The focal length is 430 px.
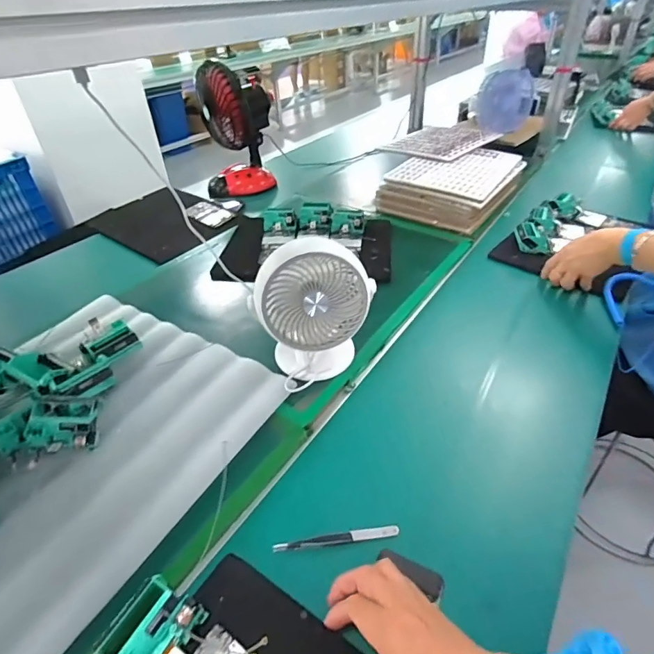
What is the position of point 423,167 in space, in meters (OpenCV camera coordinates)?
(0.236, -0.391, 1.025)

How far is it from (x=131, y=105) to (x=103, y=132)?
0.168m

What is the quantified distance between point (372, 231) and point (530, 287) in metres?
0.341

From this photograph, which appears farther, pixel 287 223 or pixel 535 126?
pixel 535 126

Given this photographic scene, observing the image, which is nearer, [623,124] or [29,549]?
[29,549]

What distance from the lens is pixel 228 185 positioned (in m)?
1.187

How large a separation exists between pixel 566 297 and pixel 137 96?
1.624 m

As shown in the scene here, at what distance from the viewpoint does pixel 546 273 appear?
78.9cm

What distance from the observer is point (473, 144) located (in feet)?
3.747

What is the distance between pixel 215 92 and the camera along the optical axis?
1034 millimetres

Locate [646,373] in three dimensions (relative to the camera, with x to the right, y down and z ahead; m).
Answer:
(0.613, 0.088, 0.810)

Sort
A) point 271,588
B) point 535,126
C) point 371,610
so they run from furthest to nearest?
point 535,126, point 271,588, point 371,610

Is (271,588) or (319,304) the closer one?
(271,588)

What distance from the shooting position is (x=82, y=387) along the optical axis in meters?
0.545

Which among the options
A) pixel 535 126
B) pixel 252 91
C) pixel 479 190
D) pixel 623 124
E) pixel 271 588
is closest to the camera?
pixel 271 588

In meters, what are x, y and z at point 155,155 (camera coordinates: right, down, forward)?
(-0.674, -0.679, 1.690)

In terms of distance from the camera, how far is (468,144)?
1139 millimetres

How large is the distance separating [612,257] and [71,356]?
2.804 feet

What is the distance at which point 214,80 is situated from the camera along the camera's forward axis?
1020 millimetres

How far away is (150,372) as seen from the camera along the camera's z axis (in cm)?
62.2

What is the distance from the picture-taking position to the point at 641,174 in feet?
4.786

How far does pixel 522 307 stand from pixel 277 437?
0.513 meters

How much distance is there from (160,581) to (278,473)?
6.28 inches
